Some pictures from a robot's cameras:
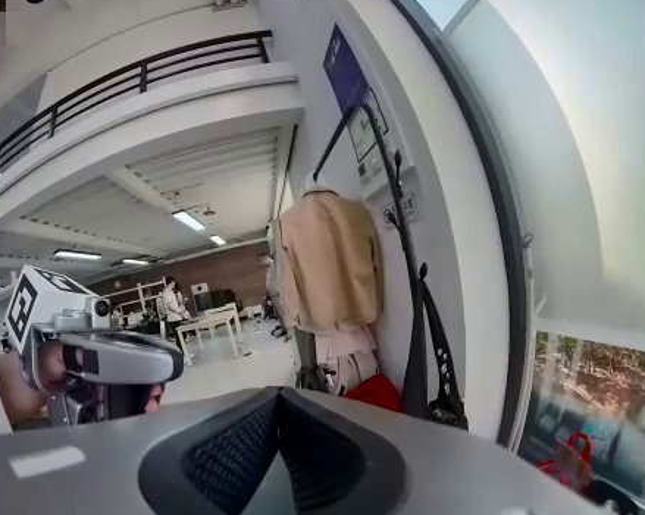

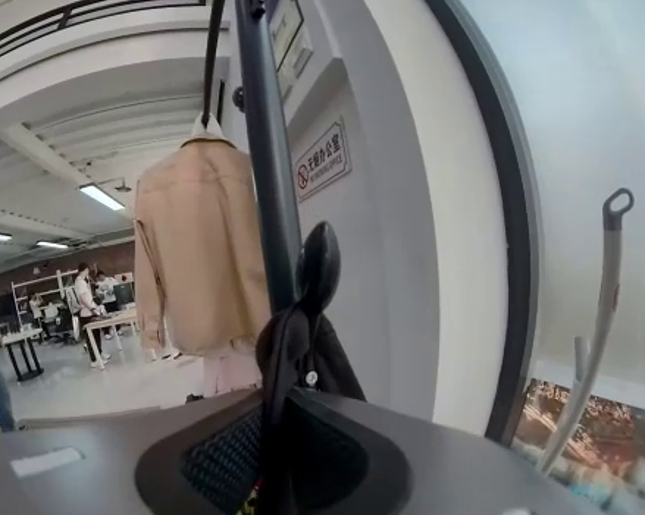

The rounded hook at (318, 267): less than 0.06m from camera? No
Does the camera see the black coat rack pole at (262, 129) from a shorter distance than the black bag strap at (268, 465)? No
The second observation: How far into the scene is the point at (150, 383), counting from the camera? 1.98m
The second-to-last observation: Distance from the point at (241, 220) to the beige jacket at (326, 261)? 4.64m
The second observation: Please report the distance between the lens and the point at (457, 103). 0.33m
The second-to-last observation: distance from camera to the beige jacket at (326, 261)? 1.17m
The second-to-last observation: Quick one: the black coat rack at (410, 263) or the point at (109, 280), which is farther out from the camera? The point at (109, 280)
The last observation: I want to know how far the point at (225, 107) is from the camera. 1.62m
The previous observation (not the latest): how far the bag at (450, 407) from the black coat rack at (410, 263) 0.43m
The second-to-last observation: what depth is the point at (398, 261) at 1.05m
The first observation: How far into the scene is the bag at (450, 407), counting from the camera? 0.52m
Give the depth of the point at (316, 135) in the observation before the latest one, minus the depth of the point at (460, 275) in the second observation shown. 1.36m
